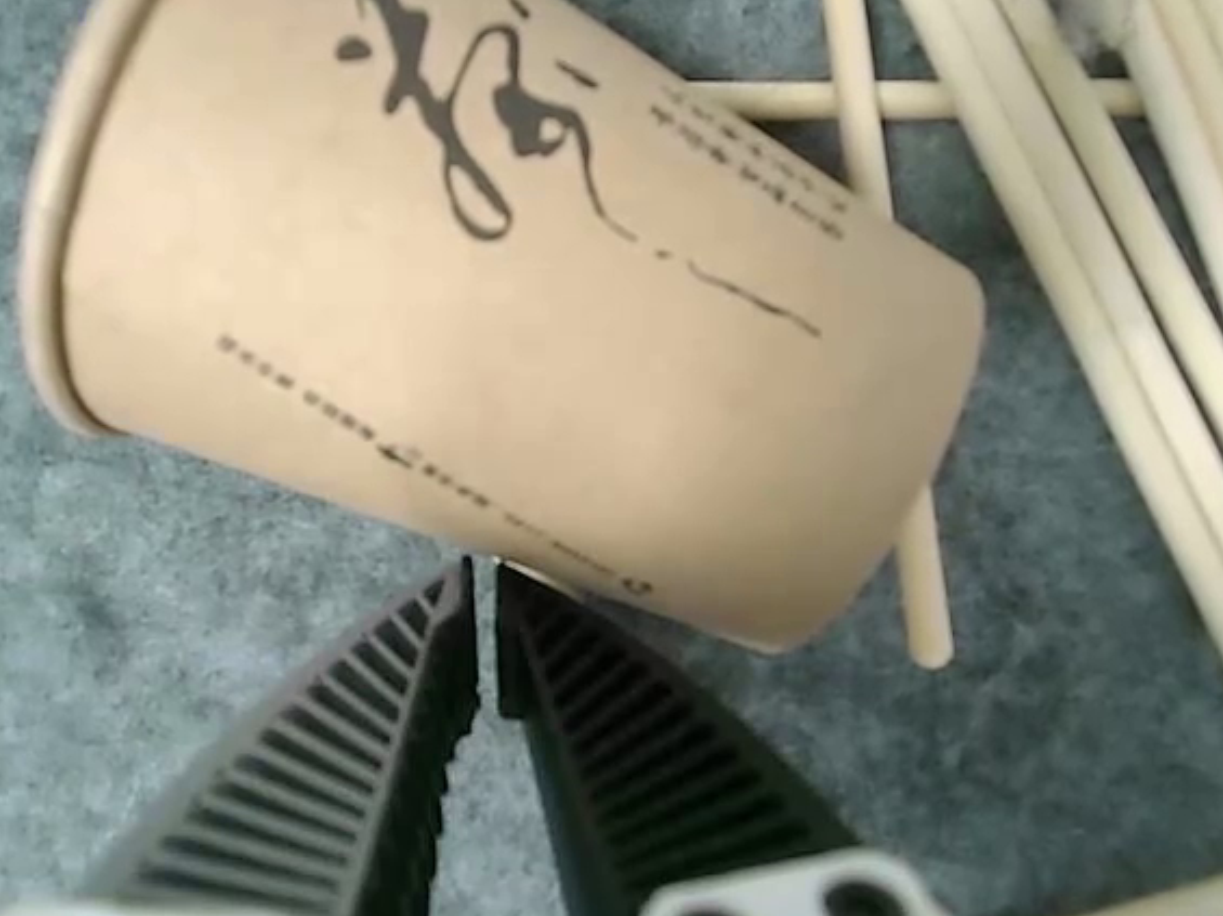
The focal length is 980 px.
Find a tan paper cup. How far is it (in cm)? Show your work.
Location: (390, 243)
Edges: (52, 119), (959, 407)
Apparent span = √((959 − 52)² + (407 − 119)²) = 952 px
Real span ≈ 9.1 cm
Depth = focal length × real span / apparent span = 980 × 9.1 / 952 = 9.4 cm
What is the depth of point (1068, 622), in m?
0.140
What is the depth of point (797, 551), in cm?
10.3
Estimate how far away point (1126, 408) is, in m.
0.131
